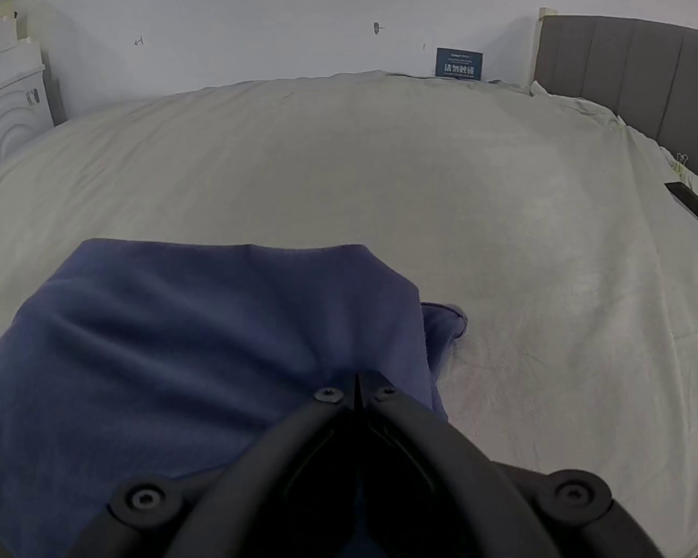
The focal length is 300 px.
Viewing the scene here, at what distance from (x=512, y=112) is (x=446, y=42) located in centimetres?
65.2

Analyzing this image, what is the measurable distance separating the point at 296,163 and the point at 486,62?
3.366 feet

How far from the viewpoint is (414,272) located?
7.28 inches

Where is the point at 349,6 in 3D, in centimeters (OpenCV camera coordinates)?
(-1.2, -91.8, 73.8)

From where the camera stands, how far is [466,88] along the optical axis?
62.4cm

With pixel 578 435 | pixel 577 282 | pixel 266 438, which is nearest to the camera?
pixel 266 438

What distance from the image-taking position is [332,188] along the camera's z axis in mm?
259

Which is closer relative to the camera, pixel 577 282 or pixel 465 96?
pixel 577 282

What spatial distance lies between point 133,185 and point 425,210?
0.327 meters

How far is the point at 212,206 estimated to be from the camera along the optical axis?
9.72 inches

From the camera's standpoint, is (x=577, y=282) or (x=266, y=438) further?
(x=577, y=282)

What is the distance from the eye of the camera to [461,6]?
0.702 metres

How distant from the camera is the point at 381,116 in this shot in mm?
406

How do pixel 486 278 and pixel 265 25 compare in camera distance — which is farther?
pixel 265 25

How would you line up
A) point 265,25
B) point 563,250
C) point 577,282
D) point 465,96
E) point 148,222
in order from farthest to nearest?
1. point 265,25
2. point 465,96
3. point 148,222
4. point 563,250
5. point 577,282

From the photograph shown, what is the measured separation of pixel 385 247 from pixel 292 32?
105.7 cm

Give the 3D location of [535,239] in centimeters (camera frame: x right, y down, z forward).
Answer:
(14.4, -2.7, 20.2)

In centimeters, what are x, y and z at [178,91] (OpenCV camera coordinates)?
(-71.4, -74.1, 94.7)

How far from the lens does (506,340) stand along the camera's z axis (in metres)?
0.146

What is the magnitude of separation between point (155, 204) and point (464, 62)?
1108 mm

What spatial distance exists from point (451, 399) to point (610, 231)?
222mm

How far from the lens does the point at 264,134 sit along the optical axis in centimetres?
36.9

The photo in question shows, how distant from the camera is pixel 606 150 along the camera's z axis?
0.316m
